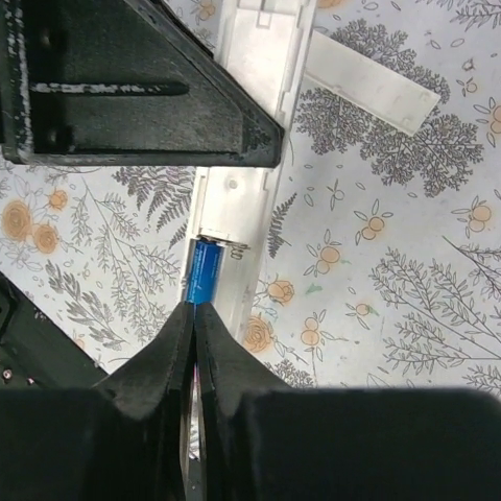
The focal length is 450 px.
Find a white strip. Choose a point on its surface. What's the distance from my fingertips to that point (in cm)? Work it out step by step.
Where the fingertips would meet: at (194, 311), depth ≈ 14.9 cm
White strip: at (341, 70), depth ≈ 30.5 cm
Forward = object depth − fingertip depth = 30.5 − 14.9 = 15.6 cm
Right of the fingertips ≈ 9.9 cm
Down from the fingertips ≈ -14.4 cm
Total distance = √(forward² + right² + down²) = √(15.6² + 9.9² + (-14.4)²) = 23.4 cm
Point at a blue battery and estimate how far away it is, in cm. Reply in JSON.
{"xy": [207, 251], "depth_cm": 16.6}
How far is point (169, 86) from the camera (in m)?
0.14
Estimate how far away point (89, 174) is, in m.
0.40
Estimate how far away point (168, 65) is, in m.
0.14
